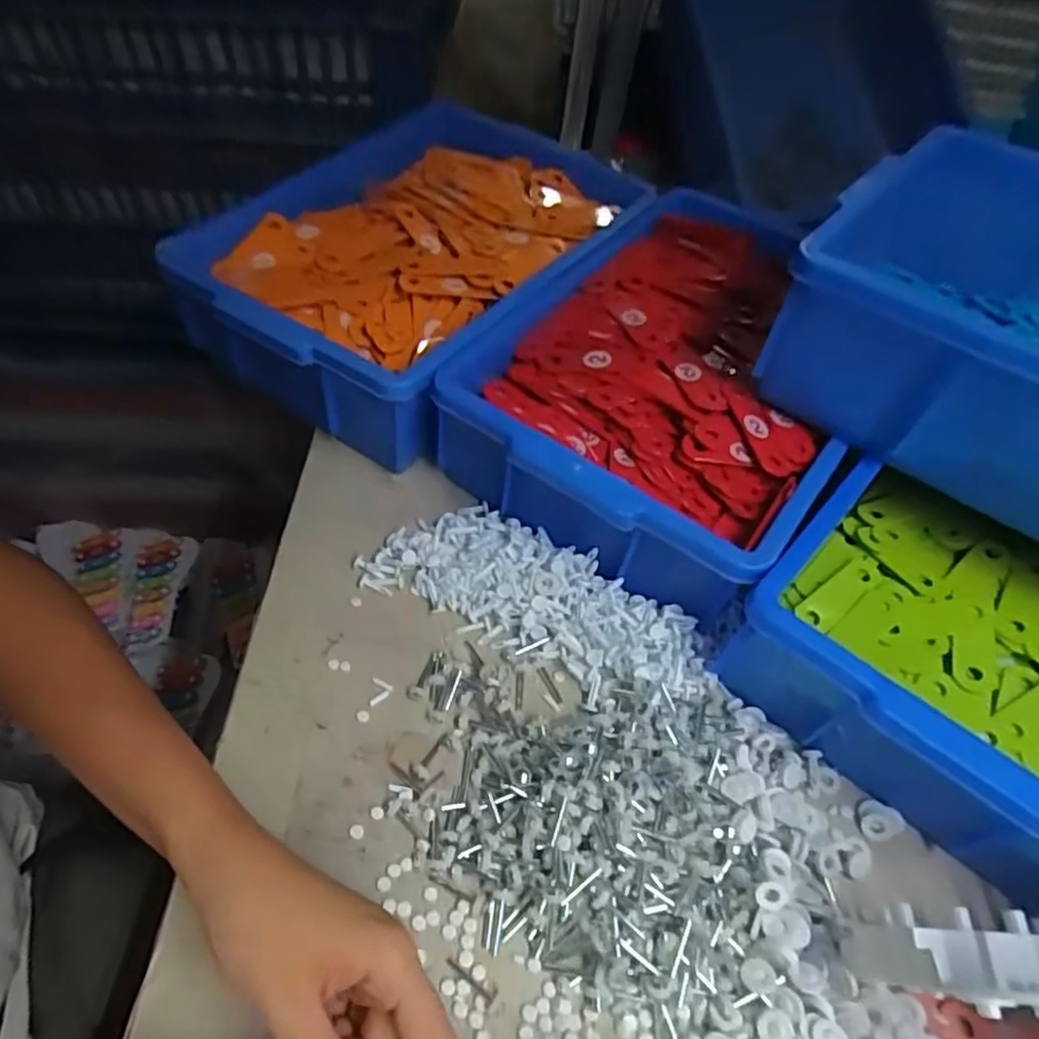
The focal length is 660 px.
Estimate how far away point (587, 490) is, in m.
0.46
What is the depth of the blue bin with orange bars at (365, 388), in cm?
55.4
